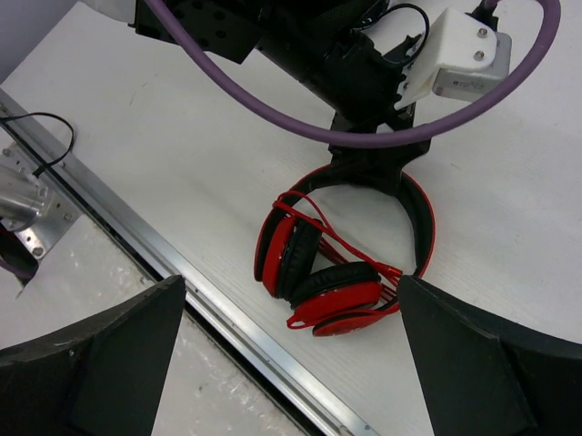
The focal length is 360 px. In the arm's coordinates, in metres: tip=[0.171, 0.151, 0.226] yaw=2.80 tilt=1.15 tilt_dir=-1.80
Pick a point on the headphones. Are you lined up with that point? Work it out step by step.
Headphones: pixel (336, 272)
Going straight down, the gripper lands at: (339, 303)
Error right in the image ≈ -0.002 m
Error up in the image ≈ 0.026 m
Image right, in the arm's axes = (cos(yaw), sin(yaw)) = (cos(2.80), sin(2.80)) = (-0.942, 0.335)
Image up, in the arm's axes = (-sin(yaw), cos(yaw)) = (-0.335, -0.942)
Move = error right × image right + error up × image up = -0.002 × (-0.942, 0.335) + 0.026 × (-0.335, -0.942) = (-0.007, -0.025) m
Target = tip + move = (0.171, 0.151) + (-0.007, -0.025) = (0.164, 0.126) m
Length of the move = √((-0.007)² + (-0.025)²) = 0.026 m
Lined up (within 0.02 m)? 0.026 ≥ 0.02, so no
